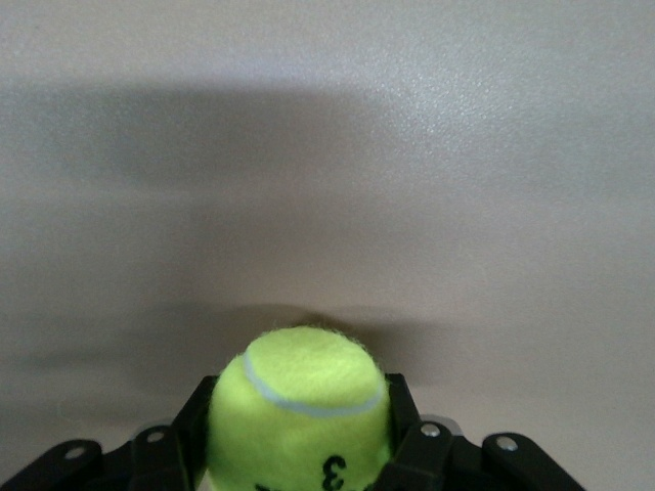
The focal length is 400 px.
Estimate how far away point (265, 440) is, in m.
0.109
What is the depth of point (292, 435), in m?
0.109
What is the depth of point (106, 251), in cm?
15.1
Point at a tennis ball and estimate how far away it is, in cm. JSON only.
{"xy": [299, 414], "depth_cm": 11.1}
